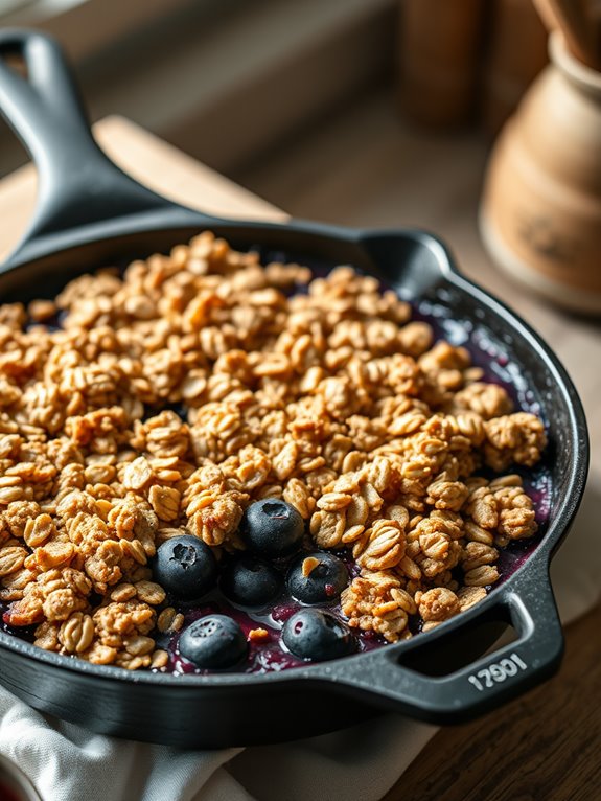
- the blueberry @ (317, 636) end-to-end length: 1.7 cm
